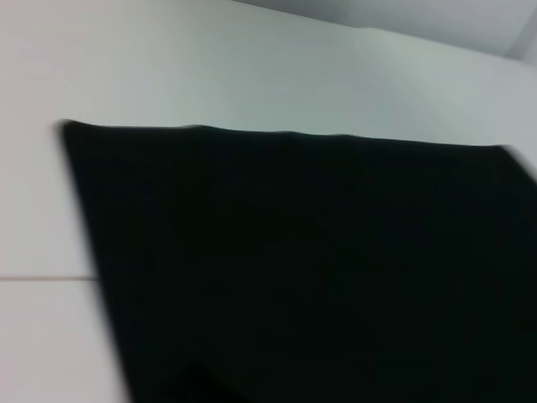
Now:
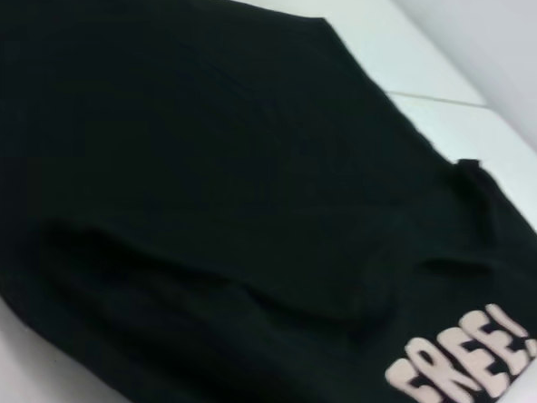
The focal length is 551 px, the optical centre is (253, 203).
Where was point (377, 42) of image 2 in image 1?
out of view
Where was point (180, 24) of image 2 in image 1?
[426, 238]
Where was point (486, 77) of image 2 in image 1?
out of view
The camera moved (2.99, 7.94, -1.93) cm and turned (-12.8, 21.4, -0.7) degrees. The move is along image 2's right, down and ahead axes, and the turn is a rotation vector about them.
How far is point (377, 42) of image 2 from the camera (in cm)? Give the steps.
Same point in image 1: out of view, so can't triangulate
Depth: about 77.5 cm
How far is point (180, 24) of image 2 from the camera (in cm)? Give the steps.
Same point in image 1: (426, 238)
Lens distortion: small
Corrected for the turn = (426, 238) rotated by (12.8, -21.4, 0.7) degrees = (215, 115)
Shift in y = 115 - 24 = 91 px
Pixels from centre = 115 - 203 = -88 px
Depth = (focal length * move down - pixels from centre * move ahead) / shift = (551 * 7.94 - (-88) * (-1.93)) / 91 = (4374.94 - 169.84) / 91 = 4205.1 / 91 = 46.2 cm
